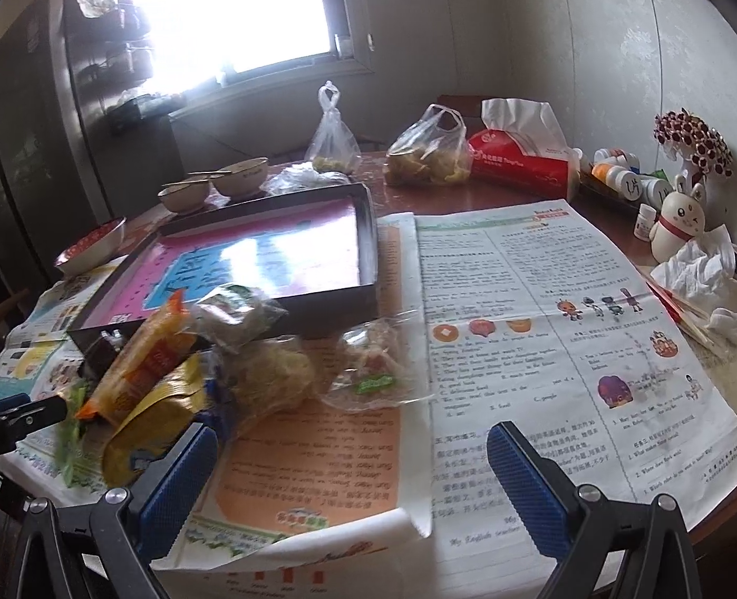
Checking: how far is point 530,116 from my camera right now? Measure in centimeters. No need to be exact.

40

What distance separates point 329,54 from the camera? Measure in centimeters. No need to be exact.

110

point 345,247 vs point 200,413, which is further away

point 345,247

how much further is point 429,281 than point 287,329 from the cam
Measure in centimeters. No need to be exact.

5

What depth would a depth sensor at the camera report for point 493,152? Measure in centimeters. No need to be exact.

45

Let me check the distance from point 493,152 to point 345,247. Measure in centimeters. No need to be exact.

32

